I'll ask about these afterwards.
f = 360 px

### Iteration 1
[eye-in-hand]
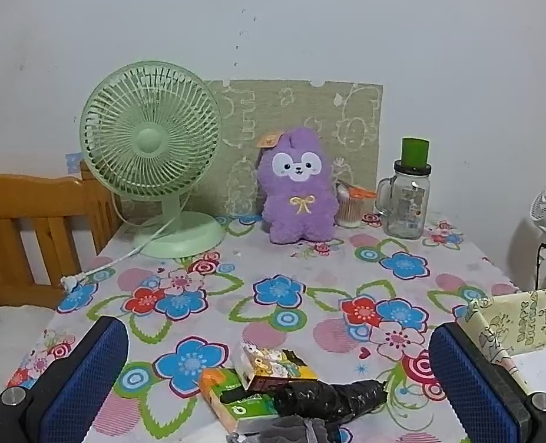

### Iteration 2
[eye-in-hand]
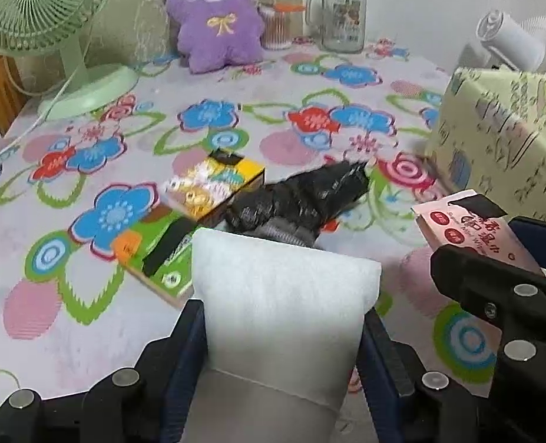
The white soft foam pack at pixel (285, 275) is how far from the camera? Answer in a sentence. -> The white soft foam pack at pixel (285, 275) sits about 0.113 metres away.
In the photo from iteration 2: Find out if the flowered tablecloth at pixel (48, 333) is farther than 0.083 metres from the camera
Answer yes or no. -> yes
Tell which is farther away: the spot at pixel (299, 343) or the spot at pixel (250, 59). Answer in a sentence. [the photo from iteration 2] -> The spot at pixel (250, 59) lies farther out.
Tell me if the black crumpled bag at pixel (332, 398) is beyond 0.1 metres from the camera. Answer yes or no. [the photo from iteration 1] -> yes
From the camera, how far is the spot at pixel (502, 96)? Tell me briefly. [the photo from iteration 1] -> 0.711 metres, roughly.
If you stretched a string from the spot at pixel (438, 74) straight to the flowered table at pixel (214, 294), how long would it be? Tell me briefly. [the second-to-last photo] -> About 0.644 metres, straight-line.
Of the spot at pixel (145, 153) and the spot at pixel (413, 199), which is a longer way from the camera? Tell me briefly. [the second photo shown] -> the spot at pixel (145, 153)
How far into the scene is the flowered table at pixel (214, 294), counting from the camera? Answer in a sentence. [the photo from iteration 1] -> It's roughly 0.515 metres from the lens.
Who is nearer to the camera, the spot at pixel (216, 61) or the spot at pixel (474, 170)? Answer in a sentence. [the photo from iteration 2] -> The spot at pixel (474, 170) is nearer the lens.
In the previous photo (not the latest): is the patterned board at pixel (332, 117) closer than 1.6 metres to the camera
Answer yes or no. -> yes
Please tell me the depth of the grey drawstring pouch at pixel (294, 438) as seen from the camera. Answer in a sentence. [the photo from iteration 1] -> It's about 0.259 metres away.
